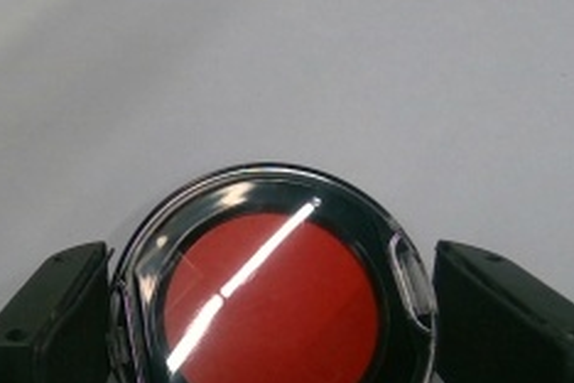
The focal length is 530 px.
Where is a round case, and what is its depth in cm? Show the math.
Position in the image: (273, 325)
Opposite edges: (114, 327), (435, 327)
Apparent size = 435 - 114 = 321 px
Actual size ≈ 5.2 cm
Distance = focal length × actual size / apparent size = 530 × 5.2 / 321 = 8.6 cm
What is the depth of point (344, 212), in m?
0.091
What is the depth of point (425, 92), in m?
0.134
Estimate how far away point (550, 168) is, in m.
0.127
